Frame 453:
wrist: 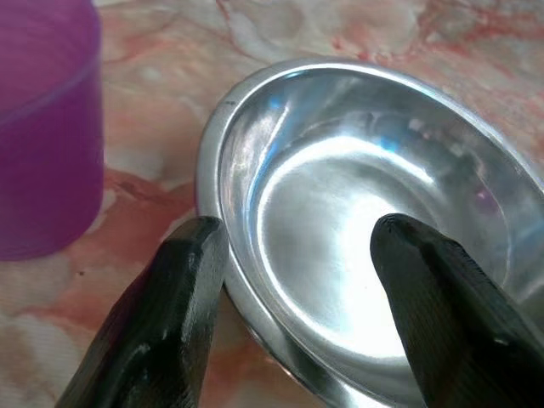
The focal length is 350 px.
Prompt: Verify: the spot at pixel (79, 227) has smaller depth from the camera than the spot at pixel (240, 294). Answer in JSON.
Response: {"answer": false}

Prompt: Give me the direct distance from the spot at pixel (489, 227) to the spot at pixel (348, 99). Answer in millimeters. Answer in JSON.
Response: {"answer_mm": 102}

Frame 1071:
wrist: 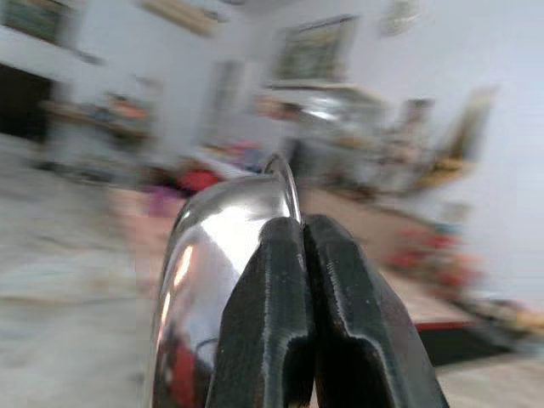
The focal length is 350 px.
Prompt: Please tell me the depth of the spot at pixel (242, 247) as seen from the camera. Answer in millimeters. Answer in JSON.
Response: {"answer_mm": 115}

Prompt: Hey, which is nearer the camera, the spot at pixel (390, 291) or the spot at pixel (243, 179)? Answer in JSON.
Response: {"answer": "spot at pixel (390, 291)"}

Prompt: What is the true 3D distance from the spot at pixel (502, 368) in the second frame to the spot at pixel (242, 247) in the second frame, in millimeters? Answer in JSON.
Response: {"answer_mm": 1070}

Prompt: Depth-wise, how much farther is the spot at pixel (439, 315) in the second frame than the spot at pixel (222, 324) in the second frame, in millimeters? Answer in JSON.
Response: {"answer_mm": 864}

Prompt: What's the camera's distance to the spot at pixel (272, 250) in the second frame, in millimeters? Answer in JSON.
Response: {"answer_mm": 69}

